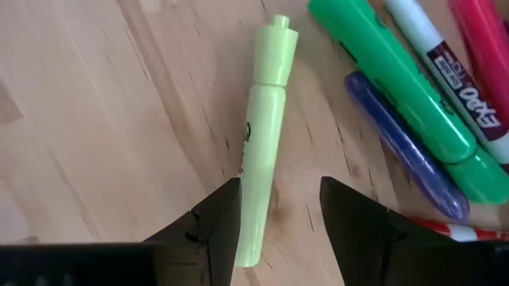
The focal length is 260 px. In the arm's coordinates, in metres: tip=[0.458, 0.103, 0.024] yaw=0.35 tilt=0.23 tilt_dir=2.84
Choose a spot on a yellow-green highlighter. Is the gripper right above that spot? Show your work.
Yellow-green highlighter: at (265, 126)
Spot straight below the gripper: (289, 169)
Error right in the image ≈ -0.009 m
Error up in the image ≈ 0.025 m
Image right, in the arm's axes = (cos(yaw), sin(yaw)) = (cos(0.35), sin(0.35)) = (0.939, 0.343)
Image up, in the arm's axes = (-sin(yaw), cos(yaw)) = (-0.343, 0.939)
Move = error right × image right + error up × image up = -0.009 × (0.939, 0.343) + 0.025 × (-0.343, 0.939) = (-0.017, 0.020) m
Goal = tip + move = (0.458, 0.103) + (-0.017, 0.020) = (0.441, 0.123) m
Distance to move = √((-0.017)² + 0.020²) = 0.026 m
Lined up (within 0.02 m)? 0.026 ≥ 0.02, so no
